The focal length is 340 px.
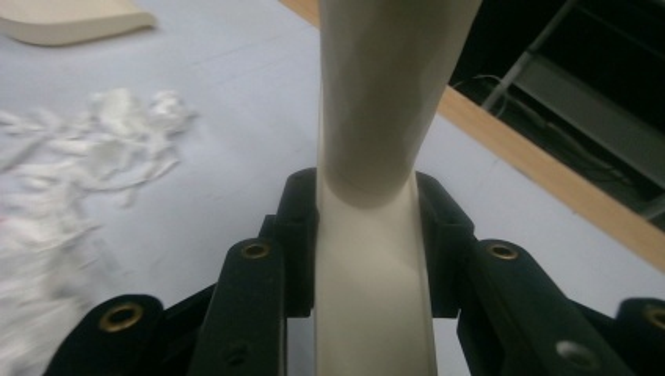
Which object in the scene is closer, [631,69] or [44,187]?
[44,187]

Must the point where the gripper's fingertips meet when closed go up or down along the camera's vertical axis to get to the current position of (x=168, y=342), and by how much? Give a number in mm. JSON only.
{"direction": "down", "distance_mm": 22}

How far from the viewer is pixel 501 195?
287mm

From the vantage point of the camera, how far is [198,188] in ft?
0.69

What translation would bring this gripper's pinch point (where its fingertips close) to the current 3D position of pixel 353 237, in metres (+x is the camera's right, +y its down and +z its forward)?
(-0.003, 0.006, -0.026)

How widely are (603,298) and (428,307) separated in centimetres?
25.4

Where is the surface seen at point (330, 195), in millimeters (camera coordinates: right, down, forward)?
(0, 2, 94)

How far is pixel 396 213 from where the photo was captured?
91mm

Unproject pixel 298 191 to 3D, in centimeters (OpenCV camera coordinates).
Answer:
(-0.9, 0.1, 9.4)

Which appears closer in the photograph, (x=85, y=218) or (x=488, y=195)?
(x=85, y=218)

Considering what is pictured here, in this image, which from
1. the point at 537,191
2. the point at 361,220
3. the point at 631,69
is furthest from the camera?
the point at 631,69

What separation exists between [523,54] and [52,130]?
1.55 metres

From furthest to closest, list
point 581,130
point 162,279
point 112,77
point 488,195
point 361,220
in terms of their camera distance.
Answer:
point 581,130, point 488,195, point 112,77, point 162,279, point 361,220

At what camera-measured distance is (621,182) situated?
4.545ft

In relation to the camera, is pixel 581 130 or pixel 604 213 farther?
pixel 581 130

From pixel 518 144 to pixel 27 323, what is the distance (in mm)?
417

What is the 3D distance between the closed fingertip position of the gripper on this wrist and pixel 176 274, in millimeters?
116

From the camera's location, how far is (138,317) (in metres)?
0.06

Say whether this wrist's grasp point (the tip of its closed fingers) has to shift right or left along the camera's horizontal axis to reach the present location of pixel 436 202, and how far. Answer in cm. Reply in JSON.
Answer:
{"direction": "right", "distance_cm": 1.8}

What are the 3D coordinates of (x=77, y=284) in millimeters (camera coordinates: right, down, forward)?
(-120, 46, 160)

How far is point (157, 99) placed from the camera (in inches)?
9.64

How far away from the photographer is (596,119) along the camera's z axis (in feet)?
4.28

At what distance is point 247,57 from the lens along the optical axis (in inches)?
11.98

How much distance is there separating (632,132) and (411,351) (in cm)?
163.0

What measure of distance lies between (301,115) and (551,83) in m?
1.43

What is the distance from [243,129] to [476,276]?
21.4cm

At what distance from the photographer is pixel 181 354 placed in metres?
0.06
